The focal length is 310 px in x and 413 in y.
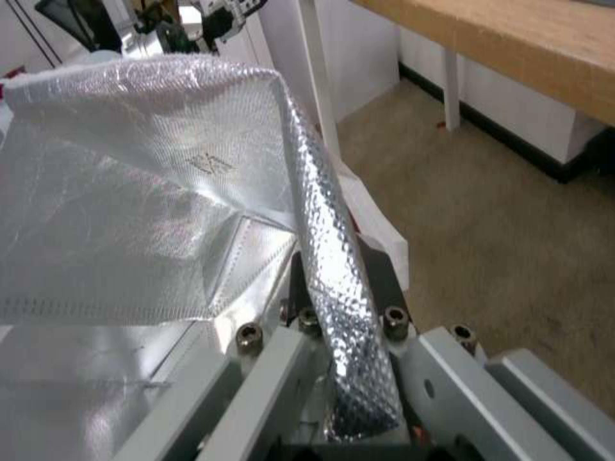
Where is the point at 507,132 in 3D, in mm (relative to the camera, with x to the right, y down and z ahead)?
(713, -278, 1106)

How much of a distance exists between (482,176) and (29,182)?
3.953 ft

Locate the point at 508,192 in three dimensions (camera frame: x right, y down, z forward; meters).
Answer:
(0.660, -0.106, 1.020)

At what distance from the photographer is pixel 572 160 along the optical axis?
0.942 metres

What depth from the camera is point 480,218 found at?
3.296 feet

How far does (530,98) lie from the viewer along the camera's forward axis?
96.9 cm

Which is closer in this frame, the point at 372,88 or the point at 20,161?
the point at 20,161

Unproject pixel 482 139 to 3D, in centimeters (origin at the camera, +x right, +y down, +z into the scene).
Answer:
(67.0, -27.5, 118.7)

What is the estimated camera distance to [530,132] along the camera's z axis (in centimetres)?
101.7

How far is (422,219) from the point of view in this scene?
108.6 cm

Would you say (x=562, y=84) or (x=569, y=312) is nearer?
(x=562, y=84)

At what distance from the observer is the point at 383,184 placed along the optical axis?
125.2 cm

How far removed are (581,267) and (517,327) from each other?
21.8cm

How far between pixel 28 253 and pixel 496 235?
106.8 cm

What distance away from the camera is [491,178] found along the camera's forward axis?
1075 millimetres

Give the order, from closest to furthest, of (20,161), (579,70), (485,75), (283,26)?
(579,70), (20,161), (485,75), (283,26)

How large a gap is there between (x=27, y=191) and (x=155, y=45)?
0.295 meters

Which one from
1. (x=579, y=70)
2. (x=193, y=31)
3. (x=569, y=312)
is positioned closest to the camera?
(x=579, y=70)

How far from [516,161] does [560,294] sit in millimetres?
422

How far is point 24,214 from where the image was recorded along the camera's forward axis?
19.1cm

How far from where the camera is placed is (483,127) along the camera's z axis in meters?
1.203

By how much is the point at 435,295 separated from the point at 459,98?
70.9cm
